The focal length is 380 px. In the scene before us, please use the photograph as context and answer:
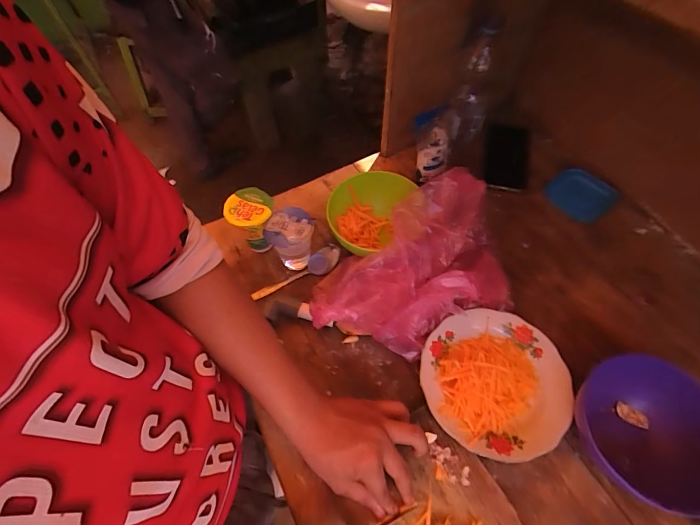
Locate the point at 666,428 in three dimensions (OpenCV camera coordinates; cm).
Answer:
(36.3, 19.1, 44.9)

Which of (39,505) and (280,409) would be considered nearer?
(39,505)

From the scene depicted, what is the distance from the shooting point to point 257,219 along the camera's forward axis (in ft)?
1.757

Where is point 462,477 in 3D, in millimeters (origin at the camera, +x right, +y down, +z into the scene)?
(127, 246, 440)

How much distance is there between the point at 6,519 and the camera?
0.546 feet

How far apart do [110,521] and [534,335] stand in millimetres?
480

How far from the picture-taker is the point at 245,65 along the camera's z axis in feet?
4.333

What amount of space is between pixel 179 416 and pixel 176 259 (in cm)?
12.6

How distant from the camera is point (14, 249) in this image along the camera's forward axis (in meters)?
0.159

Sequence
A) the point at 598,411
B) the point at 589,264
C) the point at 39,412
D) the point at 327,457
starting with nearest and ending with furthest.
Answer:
the point at 39,412 → the point at 327,457 → the point at 598,411 → the point at 589,264

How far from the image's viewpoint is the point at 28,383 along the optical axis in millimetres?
167

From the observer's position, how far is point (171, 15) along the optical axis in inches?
40.63

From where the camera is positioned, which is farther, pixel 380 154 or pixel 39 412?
pixel 380 154

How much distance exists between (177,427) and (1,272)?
17.1 cm

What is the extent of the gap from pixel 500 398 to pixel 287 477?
277 mm

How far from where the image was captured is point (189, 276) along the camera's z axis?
332 mm

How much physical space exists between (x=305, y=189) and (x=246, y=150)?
1274mm

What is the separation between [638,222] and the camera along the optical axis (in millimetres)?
609

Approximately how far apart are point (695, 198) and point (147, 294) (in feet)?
2.365

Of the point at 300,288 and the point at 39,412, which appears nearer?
the point at 39,412

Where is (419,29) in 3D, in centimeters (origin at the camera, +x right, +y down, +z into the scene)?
(9.4, -32.0, 51.1)

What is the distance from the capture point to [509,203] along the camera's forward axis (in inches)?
25.03

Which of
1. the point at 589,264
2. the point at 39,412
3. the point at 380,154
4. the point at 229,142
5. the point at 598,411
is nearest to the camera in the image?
the point at 39,412
